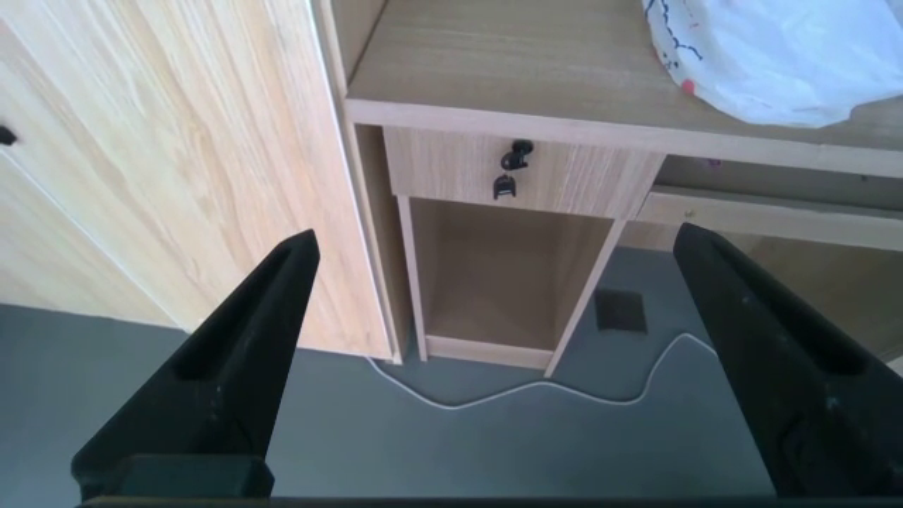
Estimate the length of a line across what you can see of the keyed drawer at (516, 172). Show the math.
Real size ~ 27.4 cm
Endpoints: (388, 160), (649, 186)
Apparent size = sqrt((649 - 388)**2 + (186 - 160)**2) = 262 px
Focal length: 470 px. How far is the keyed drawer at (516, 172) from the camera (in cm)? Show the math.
Distance = focal length * real size / apparent size = 470 * 27.4 / 262 = 49.2 cm
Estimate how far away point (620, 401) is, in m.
0.965
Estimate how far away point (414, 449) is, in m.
0.899
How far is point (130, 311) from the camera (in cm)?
87.0
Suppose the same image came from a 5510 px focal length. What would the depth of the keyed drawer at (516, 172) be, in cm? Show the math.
Distance = focal length * real size / apparent size = 5510 * 27.4 / 262 = 576.2 cm
